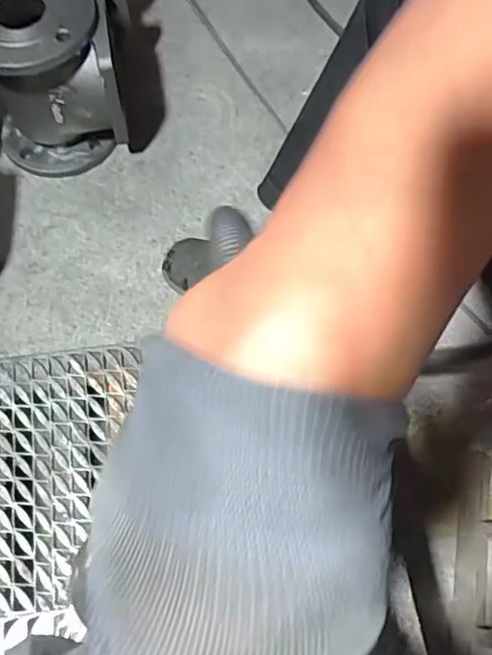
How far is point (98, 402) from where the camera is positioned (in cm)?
52.7

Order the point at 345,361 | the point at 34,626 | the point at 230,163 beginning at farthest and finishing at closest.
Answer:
the point at 230,163 > the point at 34,626 > the point at 345,361

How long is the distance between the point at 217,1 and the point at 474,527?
0.776m

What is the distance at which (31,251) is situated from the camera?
0.795 metres

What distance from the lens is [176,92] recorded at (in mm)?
887

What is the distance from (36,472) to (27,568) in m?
0.079

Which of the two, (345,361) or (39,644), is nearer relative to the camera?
(345,361)

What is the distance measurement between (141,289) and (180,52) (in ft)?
1.220

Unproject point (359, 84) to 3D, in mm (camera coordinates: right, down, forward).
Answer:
(36, -78, 195)

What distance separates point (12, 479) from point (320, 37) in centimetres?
74.8

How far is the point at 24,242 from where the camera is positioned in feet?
2.611

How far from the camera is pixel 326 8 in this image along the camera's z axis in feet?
2.917

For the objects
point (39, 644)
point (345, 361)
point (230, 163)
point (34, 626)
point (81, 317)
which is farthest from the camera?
point (230, 163)

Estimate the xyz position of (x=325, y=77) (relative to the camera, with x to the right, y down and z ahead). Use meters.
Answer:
(0.063, -0.199, 0.485)

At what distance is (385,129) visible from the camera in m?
0.170

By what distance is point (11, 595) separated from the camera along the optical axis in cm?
45.3

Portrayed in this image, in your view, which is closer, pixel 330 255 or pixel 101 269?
pixel 330 255

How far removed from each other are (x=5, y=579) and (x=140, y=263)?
0.445 m

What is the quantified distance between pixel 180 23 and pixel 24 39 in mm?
276

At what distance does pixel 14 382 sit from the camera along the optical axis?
53.2 centimetres

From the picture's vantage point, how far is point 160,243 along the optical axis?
806 millimetres

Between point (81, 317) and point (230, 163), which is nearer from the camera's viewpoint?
point (81, 317)

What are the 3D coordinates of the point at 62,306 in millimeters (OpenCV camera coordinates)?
(-242, -27, 769)
